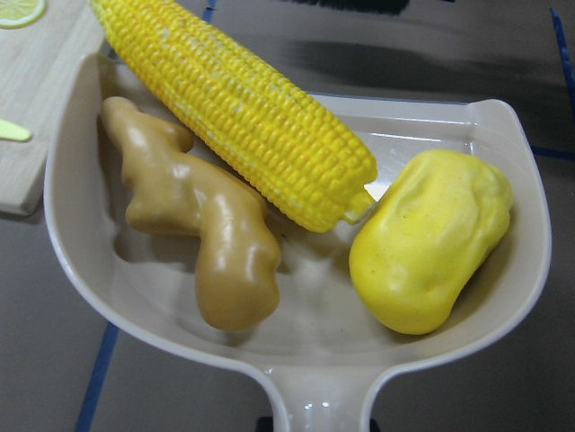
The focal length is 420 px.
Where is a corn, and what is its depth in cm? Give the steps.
Location: (276, 135)
Edges: (199, 137), (266, 63)
Size in the image = sqrt((266 - 199)**2 + (137 - 63)**2) = 100 px
Actual size ~ 4.7 cm
Distance = focal length * actual size / size in the image = 420 * 4.7 / 100 = 19.7 cm
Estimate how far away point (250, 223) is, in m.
0.182
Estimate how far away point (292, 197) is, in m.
0.184
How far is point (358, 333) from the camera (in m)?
0.196
